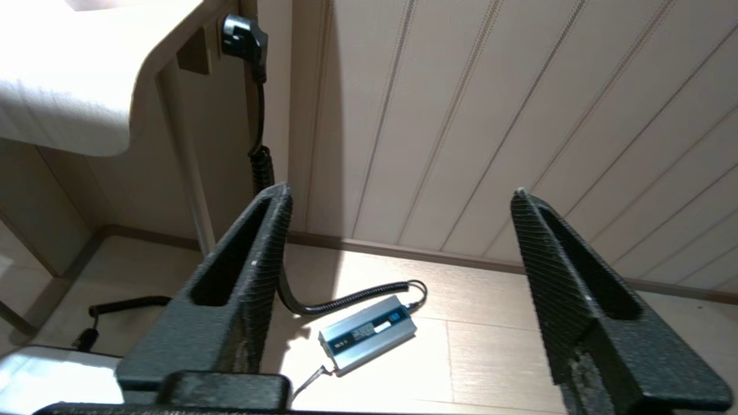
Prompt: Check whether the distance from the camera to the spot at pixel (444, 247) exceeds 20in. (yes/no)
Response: Yes

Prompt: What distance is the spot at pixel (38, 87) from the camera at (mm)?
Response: ~213mm

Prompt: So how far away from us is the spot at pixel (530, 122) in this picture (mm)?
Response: ~661mm

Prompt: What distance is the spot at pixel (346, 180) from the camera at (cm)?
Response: ~81.3cm

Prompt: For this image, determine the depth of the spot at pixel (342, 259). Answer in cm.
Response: ~100.8cm

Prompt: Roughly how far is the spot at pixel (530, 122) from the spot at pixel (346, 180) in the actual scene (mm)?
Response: ~374mm

